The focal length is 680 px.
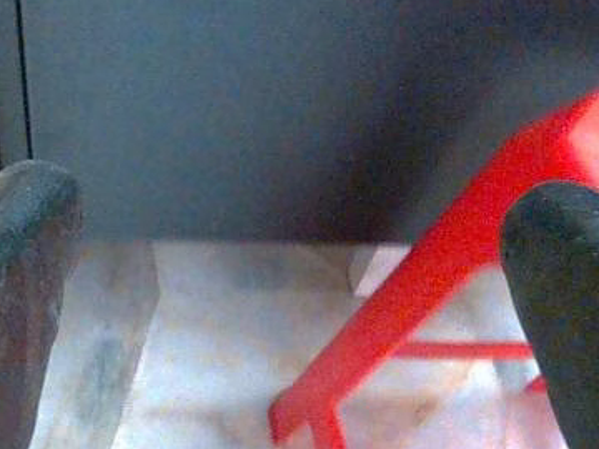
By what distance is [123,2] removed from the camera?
0.335m

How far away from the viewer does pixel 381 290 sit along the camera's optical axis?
46.6 centimetres

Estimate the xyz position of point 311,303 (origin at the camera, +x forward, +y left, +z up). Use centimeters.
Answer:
(78.5, -1.3, -8.9)

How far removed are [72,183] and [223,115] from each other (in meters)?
0.315

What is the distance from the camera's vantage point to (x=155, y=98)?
0.389 m

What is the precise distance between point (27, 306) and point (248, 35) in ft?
1.013

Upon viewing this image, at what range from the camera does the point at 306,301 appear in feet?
2.574

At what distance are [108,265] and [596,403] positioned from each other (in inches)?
27.88

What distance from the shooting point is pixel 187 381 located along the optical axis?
2.239 feet

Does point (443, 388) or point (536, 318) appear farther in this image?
point (443, 388)

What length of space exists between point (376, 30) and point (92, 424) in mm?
454

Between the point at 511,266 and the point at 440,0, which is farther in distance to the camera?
the point at 440,0

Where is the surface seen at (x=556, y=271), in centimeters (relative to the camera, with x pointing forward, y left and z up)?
(9.2, -3.3, -0.6)

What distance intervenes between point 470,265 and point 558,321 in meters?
0.279

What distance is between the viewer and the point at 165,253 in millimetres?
780

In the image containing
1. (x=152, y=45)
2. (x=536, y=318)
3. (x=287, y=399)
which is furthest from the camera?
(x=287, y=399)

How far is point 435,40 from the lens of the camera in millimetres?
389

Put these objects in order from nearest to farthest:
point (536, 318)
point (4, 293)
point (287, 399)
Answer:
point (4, 293) < point (536, 318) < point (287, 399)

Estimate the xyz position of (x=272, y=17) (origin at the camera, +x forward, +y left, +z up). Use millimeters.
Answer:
(358, 15, 111)

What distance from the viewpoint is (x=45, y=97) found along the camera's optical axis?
1.227 ft

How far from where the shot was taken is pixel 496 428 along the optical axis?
74.1 centimetres

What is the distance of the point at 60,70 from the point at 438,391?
0.543m

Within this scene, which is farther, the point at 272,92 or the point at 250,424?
the point at 250,424
